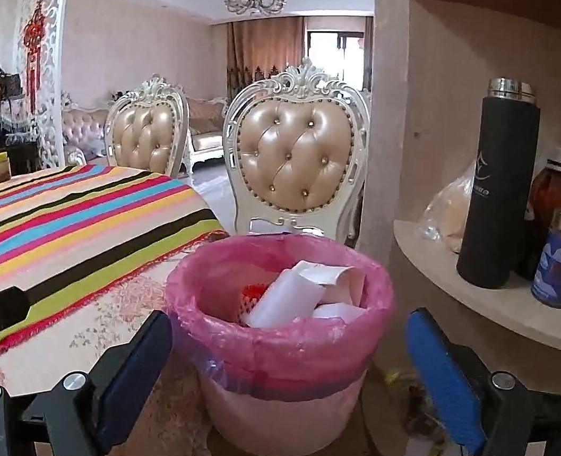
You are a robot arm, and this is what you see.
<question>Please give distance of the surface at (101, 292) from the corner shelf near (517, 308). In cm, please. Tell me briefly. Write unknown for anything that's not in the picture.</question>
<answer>~45.0 centimetres</answer>
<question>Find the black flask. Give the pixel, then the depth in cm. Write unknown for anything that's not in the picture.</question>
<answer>(496, 186), 26.7 centimetres</answer>
